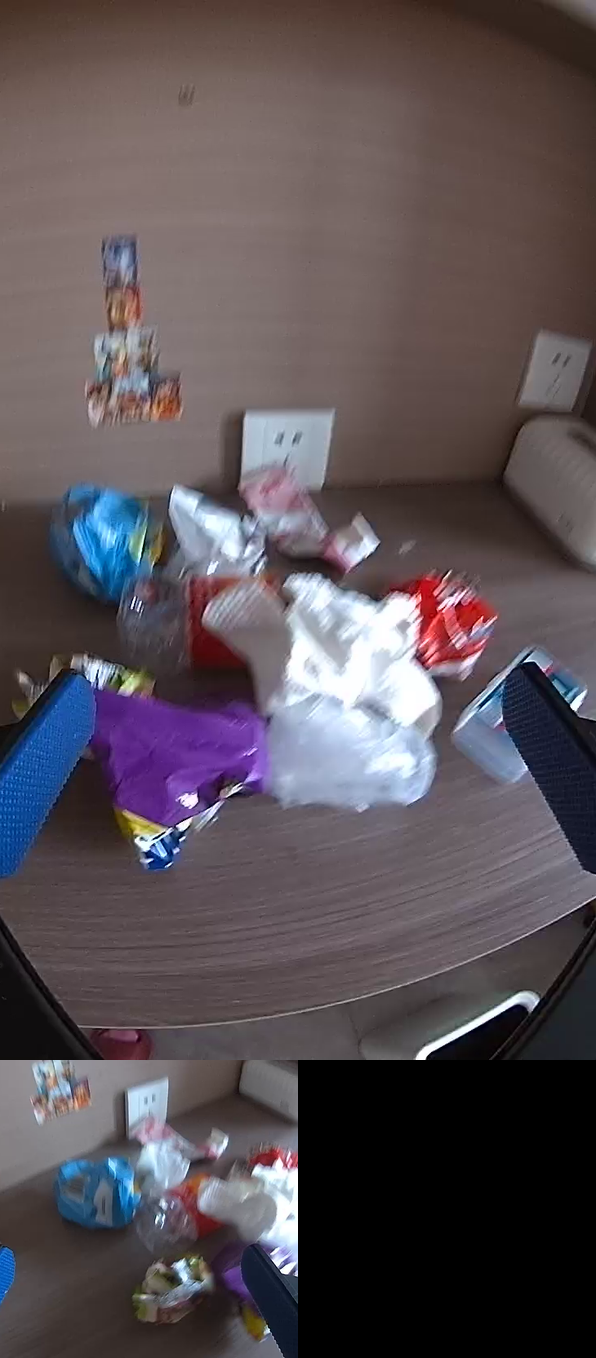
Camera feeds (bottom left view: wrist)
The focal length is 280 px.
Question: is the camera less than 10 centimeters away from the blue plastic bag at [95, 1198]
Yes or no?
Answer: No.

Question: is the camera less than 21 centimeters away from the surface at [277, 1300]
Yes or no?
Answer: Yes.

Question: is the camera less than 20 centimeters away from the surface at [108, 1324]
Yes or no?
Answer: No.

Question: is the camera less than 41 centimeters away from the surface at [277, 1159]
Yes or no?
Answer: Yes.

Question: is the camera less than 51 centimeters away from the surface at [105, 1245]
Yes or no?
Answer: Yes.

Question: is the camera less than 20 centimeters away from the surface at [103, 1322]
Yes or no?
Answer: No.

